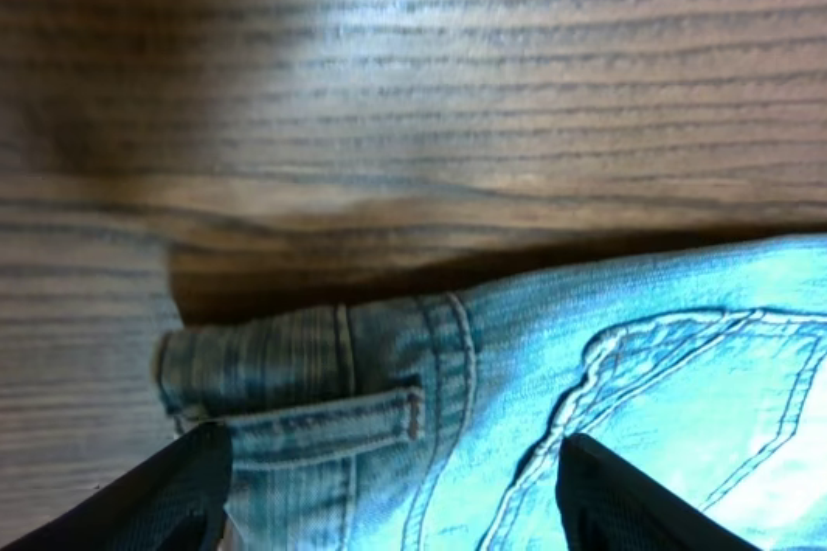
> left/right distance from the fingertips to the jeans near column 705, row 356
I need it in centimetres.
About 9.6 centimetres right.
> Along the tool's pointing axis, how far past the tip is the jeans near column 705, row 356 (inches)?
2.3 inches forward.
